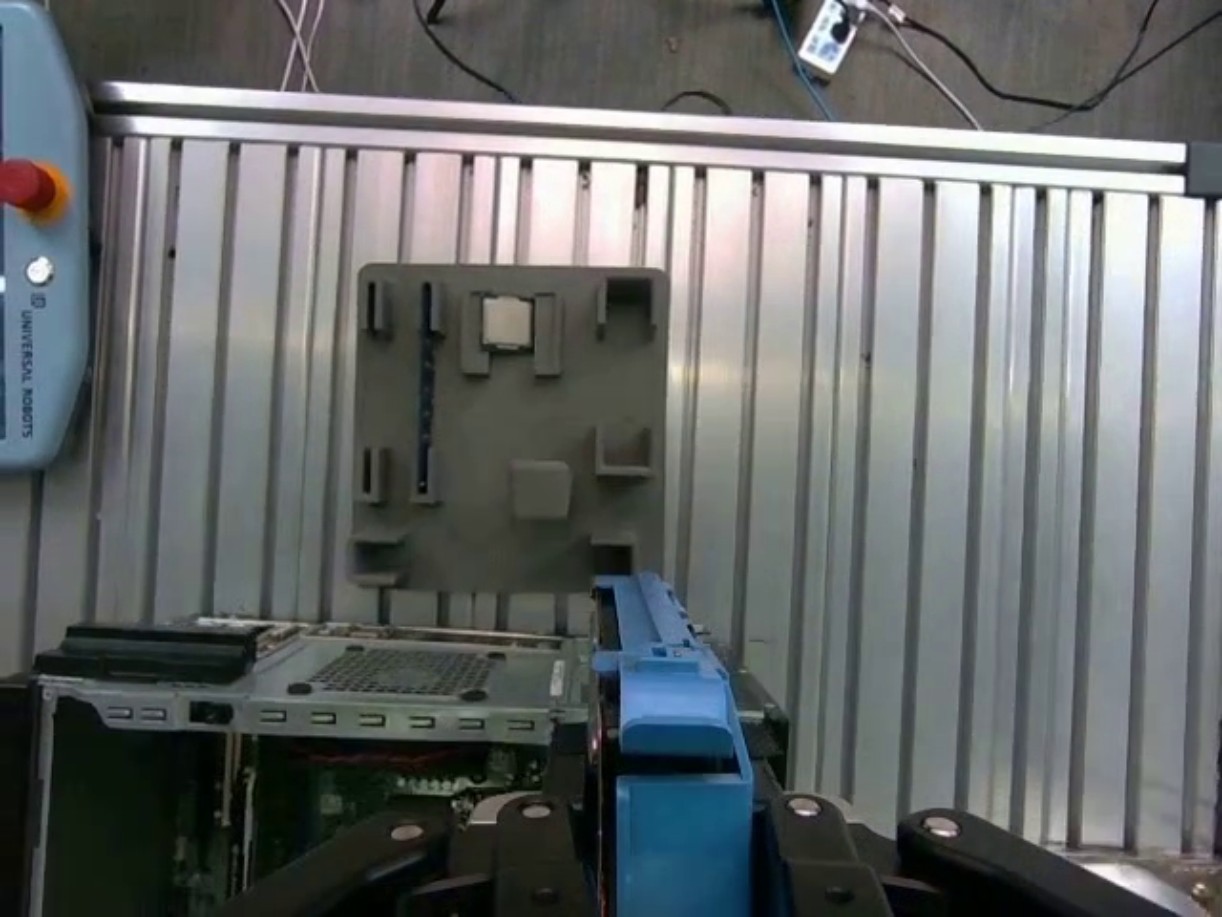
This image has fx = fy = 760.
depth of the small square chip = 498 millimetres
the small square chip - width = 32 millimetres
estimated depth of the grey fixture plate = 504 millimetres
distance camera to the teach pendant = 473 millimetres
